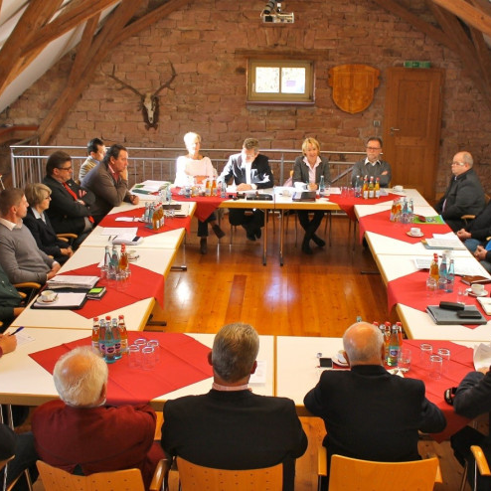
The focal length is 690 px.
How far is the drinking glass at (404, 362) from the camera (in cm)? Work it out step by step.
Edges: (405, 348), (403, 373)
Physical size ≈ 13.1 cm
Size in the image = √((405 − 403)² + (373 − 348)²) = 25 px
Distance = focal length × physical size / size in the image = 690 × 13.1 / 25 = 361.6 cm
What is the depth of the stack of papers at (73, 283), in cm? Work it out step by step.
Edges: (46, 282), (96, 284)
Physical size ≈ 32.6 cm
Size in the image = √((96 − 46)² + (284 − 282)²) = 50 px
Distance = focal length × physical size / size in the image = 690 × 32.6 / 50 = 449.9 cm
